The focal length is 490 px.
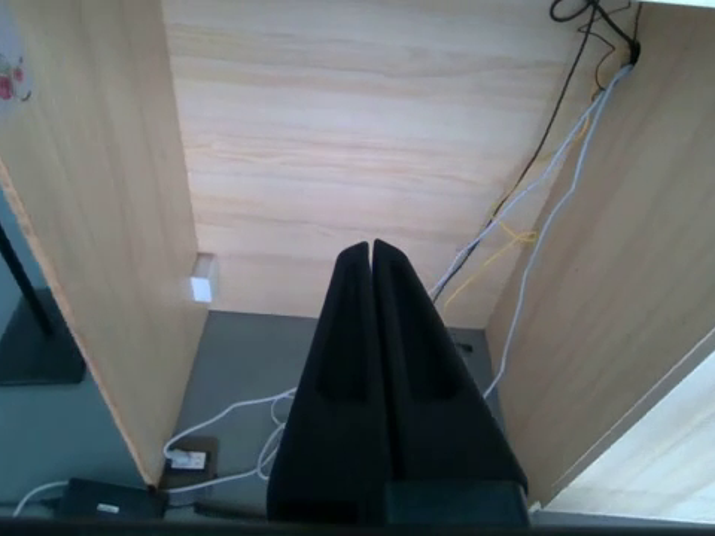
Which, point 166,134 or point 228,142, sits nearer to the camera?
point 166,134

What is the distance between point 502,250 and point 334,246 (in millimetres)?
380

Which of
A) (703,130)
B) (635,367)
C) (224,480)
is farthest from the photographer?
(224,480)

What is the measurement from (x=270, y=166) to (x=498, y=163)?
0.45 meters

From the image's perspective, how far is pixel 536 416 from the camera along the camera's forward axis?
100.5 cm

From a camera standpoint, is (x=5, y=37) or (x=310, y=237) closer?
(x=5, y=37)

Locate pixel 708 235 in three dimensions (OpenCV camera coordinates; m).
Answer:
(0.432, -0.039, 0.636)

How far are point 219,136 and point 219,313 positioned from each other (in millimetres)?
500

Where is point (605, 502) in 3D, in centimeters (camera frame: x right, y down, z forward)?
(46.1, 43.8, 94.1)

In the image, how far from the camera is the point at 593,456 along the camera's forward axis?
2.704 feet

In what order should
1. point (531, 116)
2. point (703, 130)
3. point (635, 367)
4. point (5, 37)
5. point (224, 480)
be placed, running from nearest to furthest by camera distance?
point (5, 37) < point (703, 130) < point (635, 367) < point (531, 116) < point (224, 480)

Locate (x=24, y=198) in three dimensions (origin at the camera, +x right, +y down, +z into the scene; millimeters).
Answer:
(-329, -68, 479)

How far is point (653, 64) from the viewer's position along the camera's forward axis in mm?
758

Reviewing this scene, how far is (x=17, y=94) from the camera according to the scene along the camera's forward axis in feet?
1.50

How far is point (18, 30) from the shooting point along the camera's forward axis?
45.2cm

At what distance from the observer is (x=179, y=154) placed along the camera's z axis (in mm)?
927

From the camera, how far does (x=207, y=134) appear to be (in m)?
0.93

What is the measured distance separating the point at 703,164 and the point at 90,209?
773 mm

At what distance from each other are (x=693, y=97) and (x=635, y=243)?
0.21 metres

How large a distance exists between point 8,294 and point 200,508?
0.73 metres

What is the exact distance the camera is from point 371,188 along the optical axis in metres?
1.02

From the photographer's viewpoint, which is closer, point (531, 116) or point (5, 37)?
point (5, 37)

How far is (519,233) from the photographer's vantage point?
1.10 m
